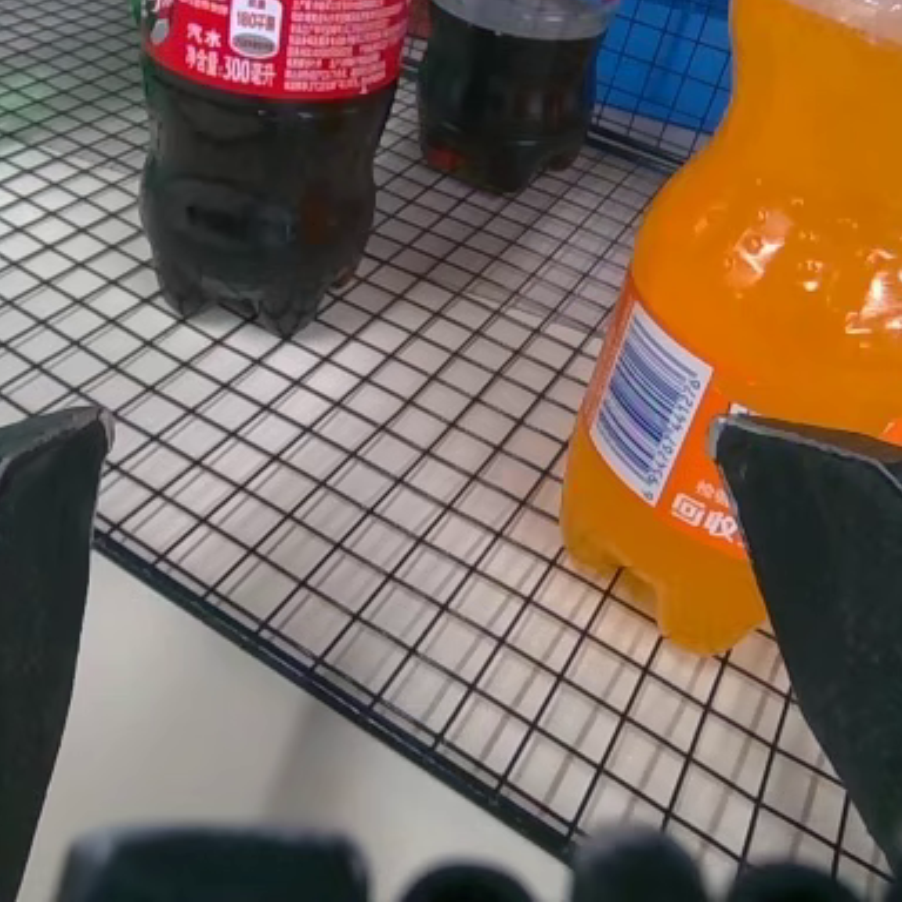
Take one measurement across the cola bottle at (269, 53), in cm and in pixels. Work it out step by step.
Physical size ≈ 6.0 cm
Endpoints: (143, 52), (399, 56)
Size in pixels = √((399 - 143)² + (56 - 52)²) = 256 px
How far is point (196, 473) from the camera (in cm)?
21.1
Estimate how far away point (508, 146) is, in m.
0.330
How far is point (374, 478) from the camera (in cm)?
21.9
